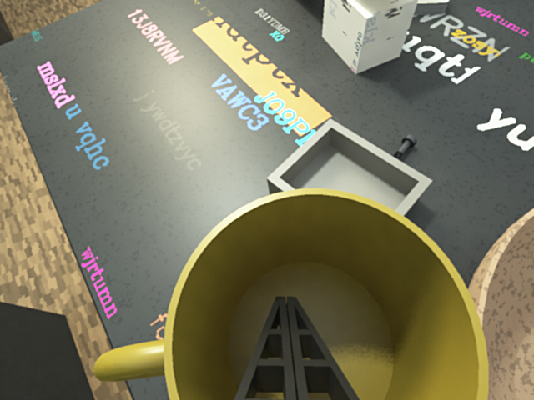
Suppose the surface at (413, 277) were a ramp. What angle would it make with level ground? Around 90 degrees
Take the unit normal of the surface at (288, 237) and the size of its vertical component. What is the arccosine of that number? Around 90 degrees
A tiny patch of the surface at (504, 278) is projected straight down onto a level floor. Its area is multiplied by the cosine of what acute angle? Around 47 degrees
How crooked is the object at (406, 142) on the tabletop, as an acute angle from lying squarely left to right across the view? Around 49 degrees
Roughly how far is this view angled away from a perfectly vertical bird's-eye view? Around 28 degrees
